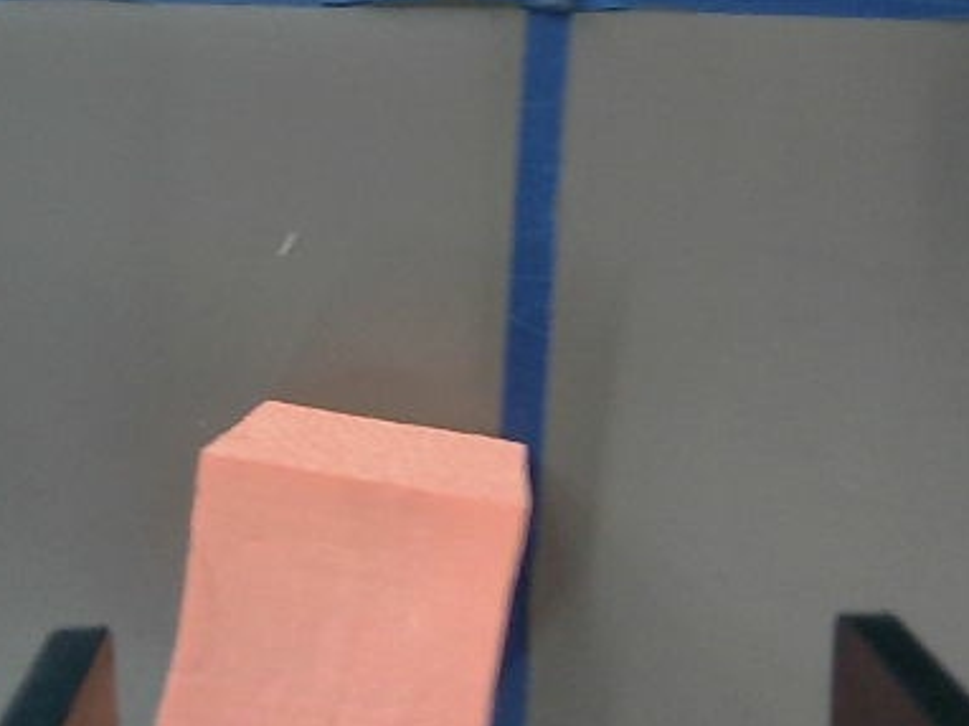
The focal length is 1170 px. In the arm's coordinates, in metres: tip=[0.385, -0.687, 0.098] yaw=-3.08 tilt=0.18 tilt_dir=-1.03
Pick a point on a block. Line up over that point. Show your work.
Block: pixel (470, 694)
Spot straight below the gripper: (471, 576)
Error right in the image: about 0.000 m
Error up in the image: about -0.021 m
Image right, in the arm's axes = (cos(yaw), sin(yaw)) = (cos(-3.08), sin(-3.08)) = (-0.998, -0.062)
Image up, in the arm's axes = (-sin(yaw), cos(yaw)) = (0.062, -0.998)
Move = error right * image right + error up * image up = 0.000 * (-0.998, -0.062) + (-0.021) * (0.062, -0.998) = (-0.001, 0.021) m
Target = tip + move = (0.385, -0.687) + (-0.001, 0.021) = (0.384, -0.666) m
Length of the move = sqrt((-0.001)^2 + 0.021^2) = 0.021 m
Lined up already (within 0.02 m)? 0.021 >= 0.02, so no
